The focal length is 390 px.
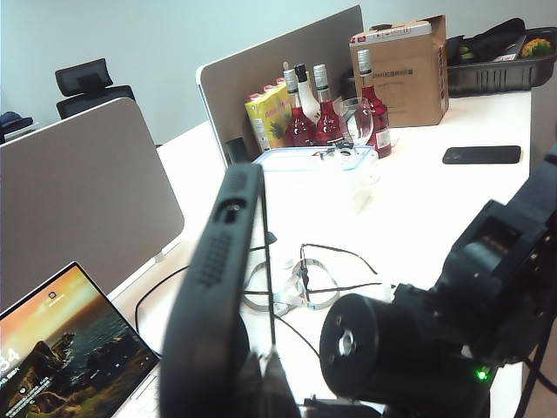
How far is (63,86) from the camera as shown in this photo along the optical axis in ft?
7.601

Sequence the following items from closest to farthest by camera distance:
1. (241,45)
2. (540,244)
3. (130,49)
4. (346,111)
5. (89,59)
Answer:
(540,244)
(346,111)
(241,45)
(130,49)
(89,59)

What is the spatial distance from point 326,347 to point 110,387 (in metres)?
0.417

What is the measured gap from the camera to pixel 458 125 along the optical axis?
1.176m

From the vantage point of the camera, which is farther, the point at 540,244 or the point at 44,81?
the point at 44,81

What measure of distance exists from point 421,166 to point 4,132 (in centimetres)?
341.3

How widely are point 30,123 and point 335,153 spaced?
3.655 m

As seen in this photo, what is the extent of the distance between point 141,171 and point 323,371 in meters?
0.676

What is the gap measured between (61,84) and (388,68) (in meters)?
1.984

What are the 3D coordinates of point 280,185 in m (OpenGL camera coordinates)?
(-0.012, 0.057, -0.899)

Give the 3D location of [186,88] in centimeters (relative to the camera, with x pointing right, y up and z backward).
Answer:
(-73.7, 90.3, -293.9)

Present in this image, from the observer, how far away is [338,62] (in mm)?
1561

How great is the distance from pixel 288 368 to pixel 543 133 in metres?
2.111

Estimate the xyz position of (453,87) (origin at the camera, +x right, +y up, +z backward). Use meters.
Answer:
(0.592, 0.433, -1.401)

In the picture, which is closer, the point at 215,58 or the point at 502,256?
the point at 502,256

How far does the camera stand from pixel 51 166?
0.663m

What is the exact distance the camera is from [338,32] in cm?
155.7

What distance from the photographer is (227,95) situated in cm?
103.4

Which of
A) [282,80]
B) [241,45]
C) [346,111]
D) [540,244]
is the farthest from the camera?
[241,45]

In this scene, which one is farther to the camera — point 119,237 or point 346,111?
point 346,111

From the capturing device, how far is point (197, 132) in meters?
1.873

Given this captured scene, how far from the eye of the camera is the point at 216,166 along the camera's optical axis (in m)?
1.365

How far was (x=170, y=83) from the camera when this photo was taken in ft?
9.802
